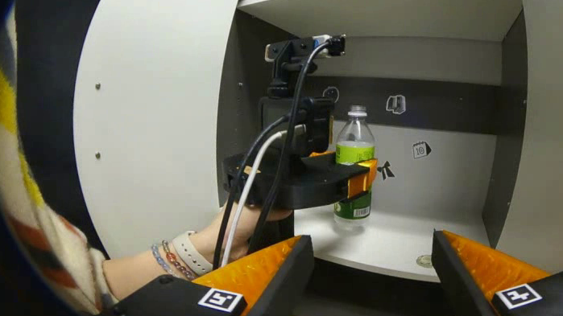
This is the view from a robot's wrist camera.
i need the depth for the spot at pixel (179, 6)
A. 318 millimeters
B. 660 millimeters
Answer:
A. 318 millimeters
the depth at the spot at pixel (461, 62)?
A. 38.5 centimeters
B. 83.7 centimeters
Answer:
A. 38.5 centimeters
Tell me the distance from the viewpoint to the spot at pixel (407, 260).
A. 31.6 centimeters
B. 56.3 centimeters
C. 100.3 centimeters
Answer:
A. 31.6 centimeters
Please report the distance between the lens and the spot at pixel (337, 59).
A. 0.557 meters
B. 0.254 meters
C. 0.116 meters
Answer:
A. 0.557 meters
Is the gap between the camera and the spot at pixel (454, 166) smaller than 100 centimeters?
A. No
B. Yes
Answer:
B. Yes
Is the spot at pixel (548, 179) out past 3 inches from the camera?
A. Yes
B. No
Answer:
A. Yes
